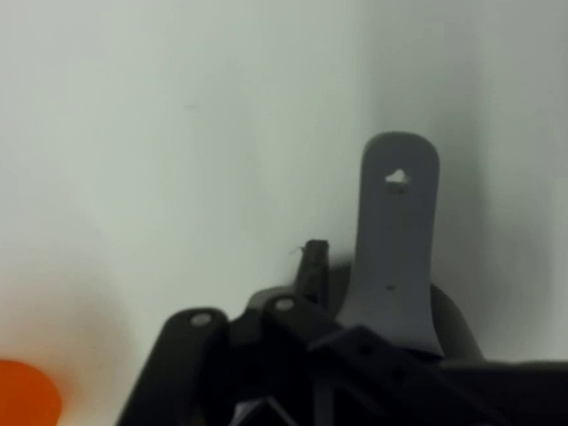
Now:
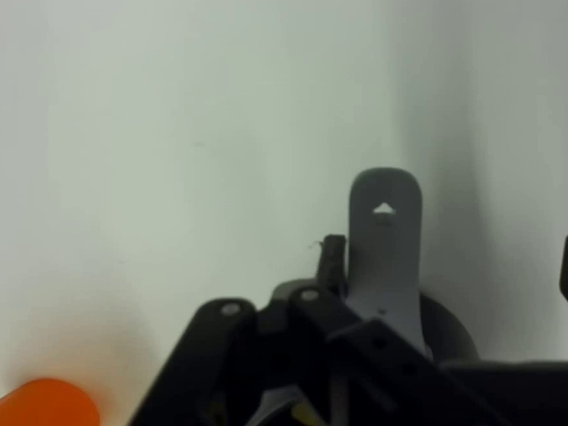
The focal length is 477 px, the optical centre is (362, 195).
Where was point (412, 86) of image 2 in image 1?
[426, 59]
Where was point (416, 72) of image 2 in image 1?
[431, 45]
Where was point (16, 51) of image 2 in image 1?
out of view
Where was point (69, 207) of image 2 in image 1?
[42, 170]
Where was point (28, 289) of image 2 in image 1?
out of view
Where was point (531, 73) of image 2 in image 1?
[547, 55]
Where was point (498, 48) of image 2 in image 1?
[516, 26]
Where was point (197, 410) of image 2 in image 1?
on the gripper
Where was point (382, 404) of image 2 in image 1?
on the gripper
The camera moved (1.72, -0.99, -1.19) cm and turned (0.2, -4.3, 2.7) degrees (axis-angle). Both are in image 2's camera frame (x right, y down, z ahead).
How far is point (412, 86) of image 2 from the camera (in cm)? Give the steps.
In image 1: (426, 59)
Lens distortion: small
Corrected for the turn = (426, 59) rotated by (-0.2, 4.3, -2.7) degrees = (456, 55)
Parallax in x = 456 − 412 = 44 px
Pixels from centre = 456 − 362 = 94 px
Depth = (focal length × move right − pixels from centre × move ahead) ÷ parallax = (477 × 1.72 − 94 × (-1.19)) ÷ 44 = (820.44 − (-111.86)) ÷ 44 = 932.3 ÷ 44 = 21.2 cm
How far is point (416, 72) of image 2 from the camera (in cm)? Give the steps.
In image 1: (431, 45)
Lens distortion: small
Corrected for the turn = (431, 45) rotated by (-0.2, 4.3, -2.7) degrees = (461, 41)
Parallax in x = 461 − 416 = 45 px
Pixels from centre = 461 − 362 = 99 px
Depth = (focal length × move right − pixels from centre × move ahead) ÷ parallax = (477 × 1.72 − 99 × (-1.19)) ÷ 45 = (820.44 − (-117.81)) ÷ 45 = 938.25 ÷ 45 = 20.9 cm
